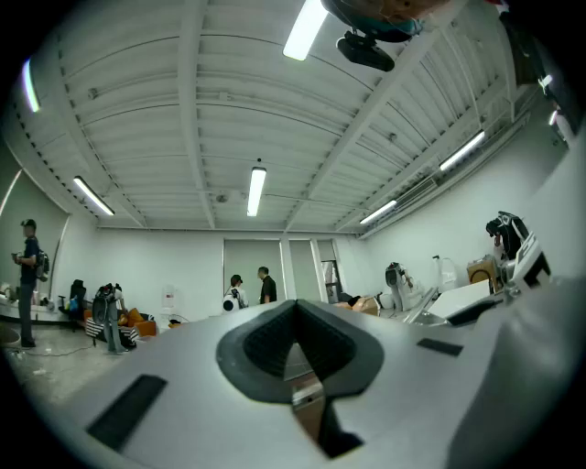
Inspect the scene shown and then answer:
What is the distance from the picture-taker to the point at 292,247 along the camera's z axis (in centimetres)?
400.4

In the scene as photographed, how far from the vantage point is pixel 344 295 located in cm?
328.6

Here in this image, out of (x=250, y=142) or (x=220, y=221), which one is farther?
(x=220, y=221)

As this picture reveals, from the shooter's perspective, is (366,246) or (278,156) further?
(366,246)

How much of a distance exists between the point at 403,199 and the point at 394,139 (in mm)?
2211

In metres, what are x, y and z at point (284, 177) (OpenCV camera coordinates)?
(-0.167, -0.950, 2.234)

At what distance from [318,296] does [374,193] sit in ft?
10.030

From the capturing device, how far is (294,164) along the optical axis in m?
1.997

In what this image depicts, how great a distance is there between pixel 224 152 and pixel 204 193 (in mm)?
806

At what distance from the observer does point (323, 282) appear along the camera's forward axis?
3.788 m

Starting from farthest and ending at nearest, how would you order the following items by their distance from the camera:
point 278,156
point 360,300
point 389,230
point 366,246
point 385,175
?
point 366,246, point 389,230, point 360,300, point 385,175, point 278,156

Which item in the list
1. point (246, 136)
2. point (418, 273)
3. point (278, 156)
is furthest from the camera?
point (418, 273)

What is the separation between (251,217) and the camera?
10.888 ft

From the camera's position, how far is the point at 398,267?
2.801 meters

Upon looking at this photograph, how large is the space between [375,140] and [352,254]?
3661mm

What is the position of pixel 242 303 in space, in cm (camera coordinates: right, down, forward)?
(-90.7, 122.9, 217.8)

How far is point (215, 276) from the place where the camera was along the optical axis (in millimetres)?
2881

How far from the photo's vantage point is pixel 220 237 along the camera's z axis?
3.296 meters

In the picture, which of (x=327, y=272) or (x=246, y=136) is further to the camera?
(x=327, y=272)

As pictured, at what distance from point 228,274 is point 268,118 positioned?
319.7cm

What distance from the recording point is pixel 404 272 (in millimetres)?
2729

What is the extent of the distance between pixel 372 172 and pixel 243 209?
276.2 cm

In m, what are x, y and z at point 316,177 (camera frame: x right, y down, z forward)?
(0.379, -0.965, 2.257)
